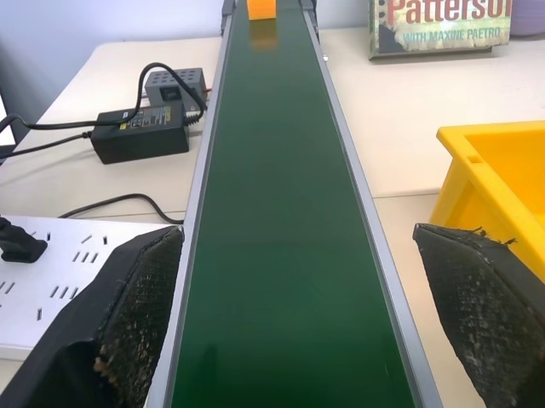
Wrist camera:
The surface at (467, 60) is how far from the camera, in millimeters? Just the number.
466
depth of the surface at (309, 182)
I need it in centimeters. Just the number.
18.9
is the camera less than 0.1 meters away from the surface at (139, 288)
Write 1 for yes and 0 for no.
1
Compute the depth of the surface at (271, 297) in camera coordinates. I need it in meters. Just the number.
0.137
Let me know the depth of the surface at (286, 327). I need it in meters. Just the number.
0.128
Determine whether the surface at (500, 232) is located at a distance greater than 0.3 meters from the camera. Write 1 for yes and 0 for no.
0
